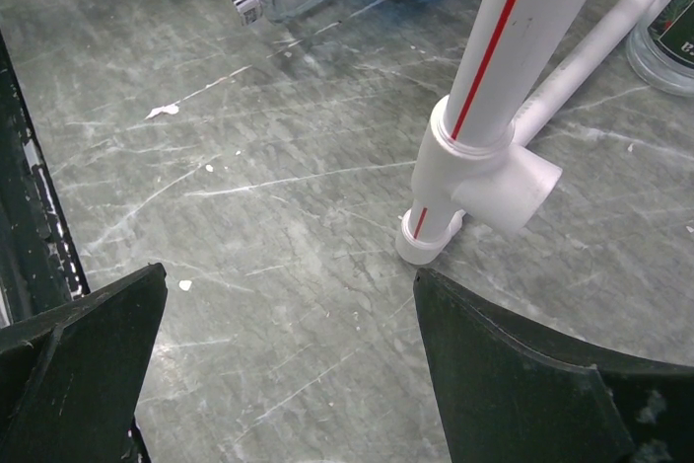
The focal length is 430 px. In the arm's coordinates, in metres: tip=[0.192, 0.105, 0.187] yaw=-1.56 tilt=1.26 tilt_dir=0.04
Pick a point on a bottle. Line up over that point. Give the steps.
Bottle: at (671, 40)
Going straight down, the gripper lands at: (319, 343)
Gap right in the picture ≈ 0.285 m
Gap up in the picture ≈ 0.225 m
Picture right, in the arm's axes = (cos(yaw), sin(yaw)) = (cos(-1.56), sin(-1.56)) = (0.011, -1.000)
Picture up, in the arm's axes = (-sin(yaw), cos(yaw)) = (1.000, 0.011)
Move = gap right × picture right + gap up × picture up = 0.285 × (0.011, -1.000) + 0.225 × (1.000, 0.011) = (0.228, -0.283) m
New position = tip + move = (0.192, 0.105) + (0.228, -0.283) = (0.420, -0.178) m
Length of the move = √(0.228² + (-0.283)²) = 0.363 m
Lined up already (within 0.02 m)? 0.363 ≥ 0.02, so no
